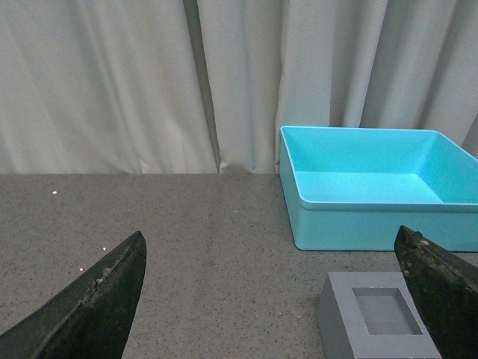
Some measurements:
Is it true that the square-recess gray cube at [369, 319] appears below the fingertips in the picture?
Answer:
Yes.
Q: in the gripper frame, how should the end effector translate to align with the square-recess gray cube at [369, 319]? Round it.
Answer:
Right: 12 centimeters and down: 19 centimeters.
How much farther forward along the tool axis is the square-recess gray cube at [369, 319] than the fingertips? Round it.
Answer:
11 centimeters.
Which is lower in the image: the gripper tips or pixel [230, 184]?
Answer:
The gripper tips.
